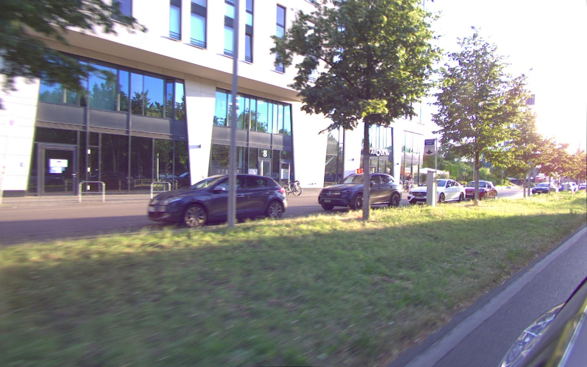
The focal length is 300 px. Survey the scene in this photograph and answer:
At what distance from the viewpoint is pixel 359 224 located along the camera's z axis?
8.27 metres

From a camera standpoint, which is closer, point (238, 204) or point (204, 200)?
point (204, 200)

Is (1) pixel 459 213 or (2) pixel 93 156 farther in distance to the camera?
(2) pixel 93 156

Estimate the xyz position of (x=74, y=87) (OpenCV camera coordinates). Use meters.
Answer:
(-4.01, -1.67, 5.67)

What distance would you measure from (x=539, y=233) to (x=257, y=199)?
7.50 metres

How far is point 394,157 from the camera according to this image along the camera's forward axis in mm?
34847

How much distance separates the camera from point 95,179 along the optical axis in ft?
52.6

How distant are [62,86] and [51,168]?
11.4 metres

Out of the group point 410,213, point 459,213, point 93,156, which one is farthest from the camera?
point 93,156

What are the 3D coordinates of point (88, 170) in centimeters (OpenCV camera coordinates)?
(-1049, -47, 1582)

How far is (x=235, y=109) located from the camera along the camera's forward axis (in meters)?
7.14

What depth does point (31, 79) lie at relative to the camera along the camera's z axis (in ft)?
16.8

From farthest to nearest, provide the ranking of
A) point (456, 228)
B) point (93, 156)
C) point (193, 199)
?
1. point (93, 156)
2. point (456, 228)
3. point (193, 199)

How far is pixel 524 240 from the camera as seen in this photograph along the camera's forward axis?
7085 millimetres

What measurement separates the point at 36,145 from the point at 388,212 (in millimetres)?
16194

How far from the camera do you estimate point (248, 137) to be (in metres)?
22.1

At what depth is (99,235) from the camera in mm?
5964

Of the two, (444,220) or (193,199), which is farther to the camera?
(444,220)

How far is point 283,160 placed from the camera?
79.6 feet

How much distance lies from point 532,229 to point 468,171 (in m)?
46.9

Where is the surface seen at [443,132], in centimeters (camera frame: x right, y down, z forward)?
(785, -234, 1548)

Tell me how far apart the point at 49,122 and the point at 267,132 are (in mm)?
13150

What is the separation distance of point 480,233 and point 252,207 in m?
6.01
